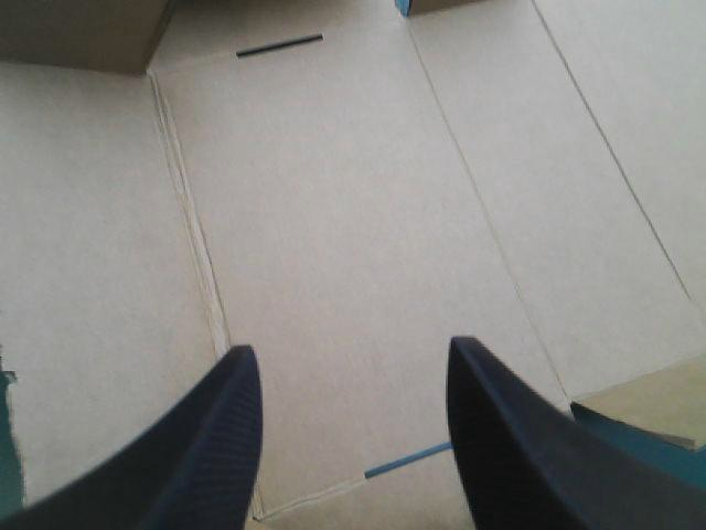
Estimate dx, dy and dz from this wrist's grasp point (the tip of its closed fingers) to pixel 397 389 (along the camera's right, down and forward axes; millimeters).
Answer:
(26, 55, 190)

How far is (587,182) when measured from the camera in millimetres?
358

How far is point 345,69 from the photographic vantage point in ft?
1.240

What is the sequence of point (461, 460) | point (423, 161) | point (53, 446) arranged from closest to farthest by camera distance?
point (461, 460) < point (53, 446) < point (423, 161)

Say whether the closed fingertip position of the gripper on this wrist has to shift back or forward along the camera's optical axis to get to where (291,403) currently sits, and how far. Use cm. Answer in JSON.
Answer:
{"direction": "forward", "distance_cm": 18.5}

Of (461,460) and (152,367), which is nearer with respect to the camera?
(461,460)

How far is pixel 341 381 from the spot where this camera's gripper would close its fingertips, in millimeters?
196

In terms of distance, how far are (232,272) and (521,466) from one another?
0.879 feet

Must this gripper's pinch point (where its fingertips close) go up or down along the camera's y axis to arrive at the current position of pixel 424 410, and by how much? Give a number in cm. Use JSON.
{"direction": "down", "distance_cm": 6.5}

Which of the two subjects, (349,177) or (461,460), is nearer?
(461,460)

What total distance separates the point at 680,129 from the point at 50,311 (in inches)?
16.32

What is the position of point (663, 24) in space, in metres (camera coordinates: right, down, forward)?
(0.231, -0.156, 0.404)

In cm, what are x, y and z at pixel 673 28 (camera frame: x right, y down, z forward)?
(23.8, -15.4, 40.4)

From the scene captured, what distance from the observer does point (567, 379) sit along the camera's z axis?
318mm

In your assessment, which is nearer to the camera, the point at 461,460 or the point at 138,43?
the point at 461,460

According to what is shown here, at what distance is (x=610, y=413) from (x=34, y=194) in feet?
1.178

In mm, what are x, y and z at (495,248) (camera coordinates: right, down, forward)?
(92, 7, 340)

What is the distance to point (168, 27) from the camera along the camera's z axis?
1.251 ft

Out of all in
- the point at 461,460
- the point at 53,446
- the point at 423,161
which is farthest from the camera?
the point at 423,161

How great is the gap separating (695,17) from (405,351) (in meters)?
0.334

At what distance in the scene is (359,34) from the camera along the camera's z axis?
0.388 metres

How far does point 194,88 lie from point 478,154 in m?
0.194

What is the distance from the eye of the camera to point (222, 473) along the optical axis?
0.286 feet

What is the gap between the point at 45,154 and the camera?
1.130ft

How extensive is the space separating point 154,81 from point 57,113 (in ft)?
0.209

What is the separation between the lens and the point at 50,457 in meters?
0.290

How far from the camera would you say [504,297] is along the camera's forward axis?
1.084ft
